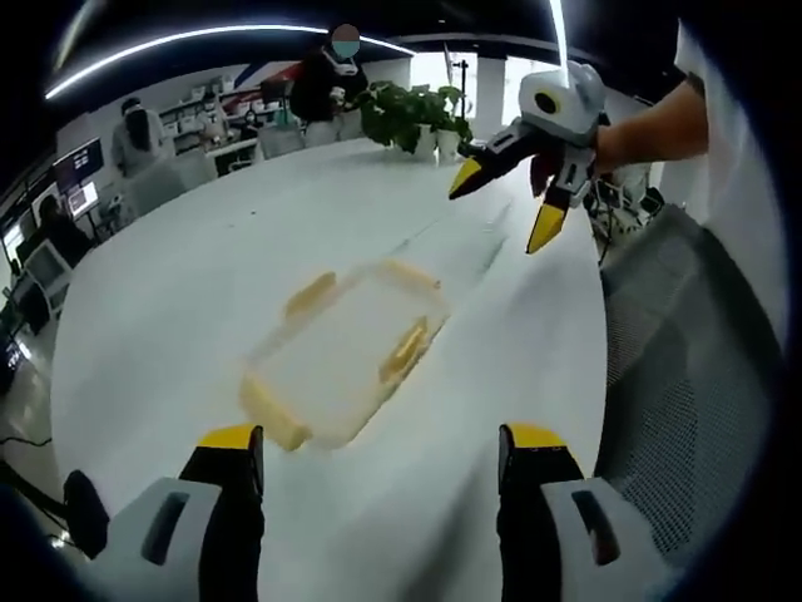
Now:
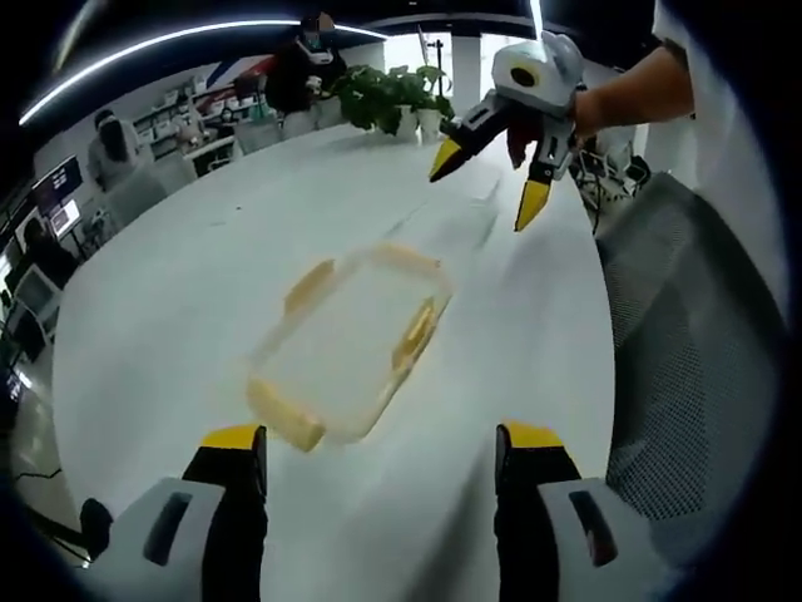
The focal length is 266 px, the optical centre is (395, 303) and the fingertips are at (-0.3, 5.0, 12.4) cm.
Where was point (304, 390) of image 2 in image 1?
[296, 394]
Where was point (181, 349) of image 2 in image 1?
[182, 343]
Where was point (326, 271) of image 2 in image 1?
[328, 283]
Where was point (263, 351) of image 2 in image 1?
[262, 353]
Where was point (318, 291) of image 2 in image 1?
[320, 300]
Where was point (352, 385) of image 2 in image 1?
[341, 394]
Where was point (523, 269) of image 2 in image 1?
[525, 294]
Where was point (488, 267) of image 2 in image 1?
[490, 290]
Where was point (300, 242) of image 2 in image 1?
[308, 251]
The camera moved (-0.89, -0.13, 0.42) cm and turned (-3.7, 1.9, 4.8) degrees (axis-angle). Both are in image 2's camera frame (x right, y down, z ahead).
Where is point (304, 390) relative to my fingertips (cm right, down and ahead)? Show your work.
In image 1: (296, 394)
Lens distortion: small
Corrected for the turn = (296, 394) rotated by (3.7, -1.9, -4.8) degrees = (295, 384)
Disparity in x = 295 - 304 = -9 px, too small to triangulate
Depth ≈ 17.6 cm
Right of the camera ≈ -6.5 cm
Down from the camera ≈ 6.2 cm
From the fingertips = (right, down, depth) - fingertips = (-6.5, 6.2, 17.6) - (-0.3, 5.0, 12.4) = (-6.2, 1.2, 5.2) cm
Between the fingers? no
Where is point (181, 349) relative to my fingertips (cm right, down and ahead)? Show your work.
In image 1: (182, 343)
Lens distortion: too large to triangulate
Depth ≈ 19.9 cm
Right of the camera ≈ -21.5 cm
Down from the camera ≈ 4.5 cm
From the fingertips = (right, down, depth) - fingertips = (-21.5, 4.5, 19.9) - (-0.3, 5.0, 12.4) = (-21.2, -0.5, 7.5) cm
Between the fingers? no
